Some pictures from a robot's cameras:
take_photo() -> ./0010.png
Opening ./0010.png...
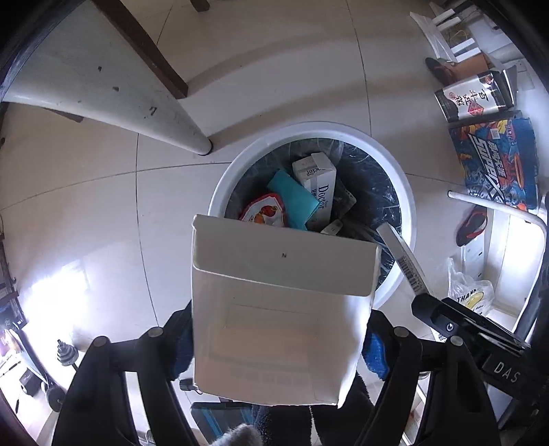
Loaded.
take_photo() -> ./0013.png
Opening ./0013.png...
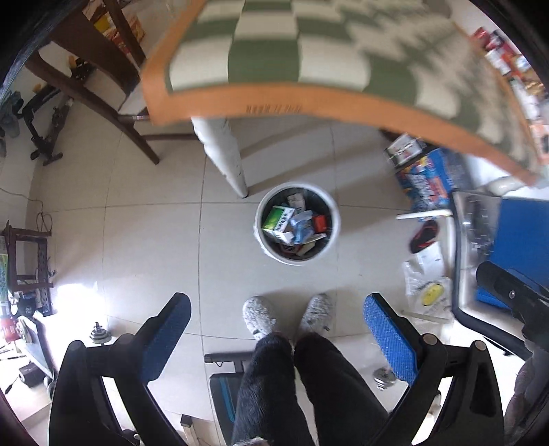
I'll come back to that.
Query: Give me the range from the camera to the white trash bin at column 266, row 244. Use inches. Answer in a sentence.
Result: From where the picture was taken, the white trash bin at column 266, row 244 is about 23.7 inches away.
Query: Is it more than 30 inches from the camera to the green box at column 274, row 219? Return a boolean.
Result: false
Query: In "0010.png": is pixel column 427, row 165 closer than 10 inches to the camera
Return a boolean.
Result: false
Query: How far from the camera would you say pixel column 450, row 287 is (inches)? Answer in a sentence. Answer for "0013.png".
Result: Measured from the camera, pixel column 450, row 287 is 29.8 inches away.
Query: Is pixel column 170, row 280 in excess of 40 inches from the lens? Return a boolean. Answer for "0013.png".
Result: false
